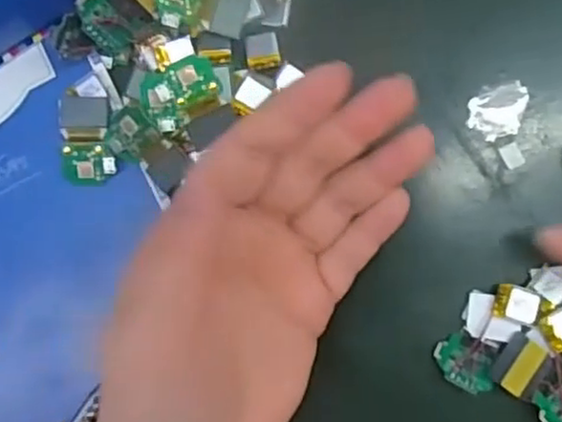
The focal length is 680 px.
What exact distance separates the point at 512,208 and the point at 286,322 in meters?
0.114

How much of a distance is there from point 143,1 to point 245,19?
0.044 metres

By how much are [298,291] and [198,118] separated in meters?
0.089

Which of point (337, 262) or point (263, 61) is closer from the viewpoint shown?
point (337, 262)

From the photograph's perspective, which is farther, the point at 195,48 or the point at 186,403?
the point at 195,48

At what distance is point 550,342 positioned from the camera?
0.903ft

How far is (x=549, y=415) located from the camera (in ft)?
0.901

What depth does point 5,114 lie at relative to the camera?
1.013 ft

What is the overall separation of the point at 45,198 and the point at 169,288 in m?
0.120

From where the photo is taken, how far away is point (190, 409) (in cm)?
21.8

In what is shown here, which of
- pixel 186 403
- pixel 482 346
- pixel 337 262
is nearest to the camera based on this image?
pixel 186 403

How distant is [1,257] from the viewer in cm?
31.0

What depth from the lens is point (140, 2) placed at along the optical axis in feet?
0.932

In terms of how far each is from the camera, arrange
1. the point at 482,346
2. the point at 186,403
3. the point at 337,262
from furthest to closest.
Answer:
the point at 482,346 > the point at 337,262 > the point at 186,403

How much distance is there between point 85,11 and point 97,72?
32 millimetres

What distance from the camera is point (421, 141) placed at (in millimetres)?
234

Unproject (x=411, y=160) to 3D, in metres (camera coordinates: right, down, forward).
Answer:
(0.045, -0.018, 0.236)

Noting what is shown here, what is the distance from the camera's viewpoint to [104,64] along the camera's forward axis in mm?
303

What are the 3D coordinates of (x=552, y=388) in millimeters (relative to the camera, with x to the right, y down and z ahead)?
(108, 70, 275)

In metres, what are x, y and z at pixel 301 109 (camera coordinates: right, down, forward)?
(0.007, -0.033, 0.217)

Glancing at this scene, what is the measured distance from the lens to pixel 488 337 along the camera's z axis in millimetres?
282

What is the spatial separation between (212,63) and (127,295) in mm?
114

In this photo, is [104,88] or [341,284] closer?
[341,284]
